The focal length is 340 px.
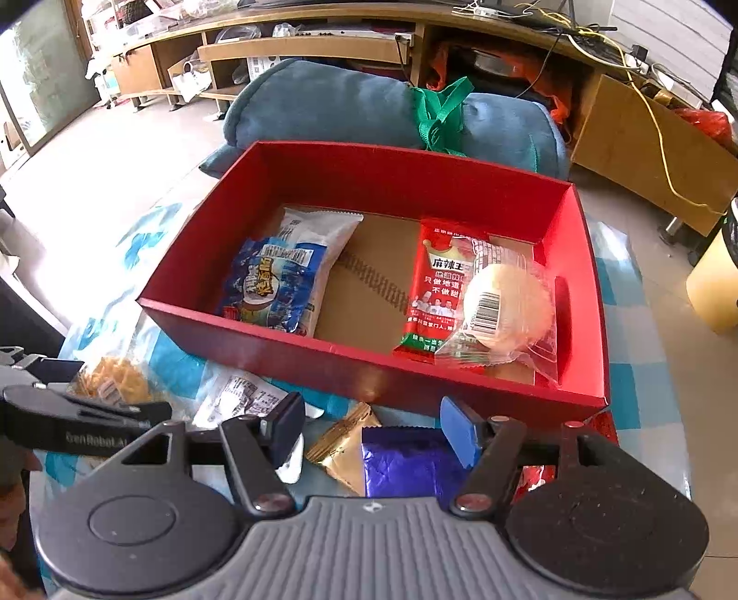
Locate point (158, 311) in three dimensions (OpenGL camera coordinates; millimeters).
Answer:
(-126, 5, -175)

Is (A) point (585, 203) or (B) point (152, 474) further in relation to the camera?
(A) point (585, 203)

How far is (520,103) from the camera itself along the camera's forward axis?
32.3 cm

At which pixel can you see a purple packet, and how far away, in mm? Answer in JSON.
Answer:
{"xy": [408, 459], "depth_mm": 173}

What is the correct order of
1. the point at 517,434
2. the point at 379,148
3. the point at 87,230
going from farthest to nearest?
the point at 87,230, the point at 379,148, the point at 517,434

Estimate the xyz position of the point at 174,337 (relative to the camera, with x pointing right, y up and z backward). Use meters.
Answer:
(-0.136, -0.012, -0.208)

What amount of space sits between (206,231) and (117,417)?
0.489ft

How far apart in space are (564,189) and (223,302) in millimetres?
273

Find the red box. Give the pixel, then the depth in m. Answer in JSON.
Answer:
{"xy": [462, 383], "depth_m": 0.149}

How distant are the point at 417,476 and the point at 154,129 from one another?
4.888ft

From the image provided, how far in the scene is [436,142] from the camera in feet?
0.934

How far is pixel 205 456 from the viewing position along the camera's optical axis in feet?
0.265

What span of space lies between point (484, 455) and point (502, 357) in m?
0.126

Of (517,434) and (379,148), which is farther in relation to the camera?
(379,148)

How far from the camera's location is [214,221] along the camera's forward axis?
236 mm

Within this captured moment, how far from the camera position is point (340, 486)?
0.608 ft

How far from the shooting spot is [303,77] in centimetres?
28.6

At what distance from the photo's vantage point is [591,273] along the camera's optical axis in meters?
0.177

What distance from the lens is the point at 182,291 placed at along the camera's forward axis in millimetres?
215
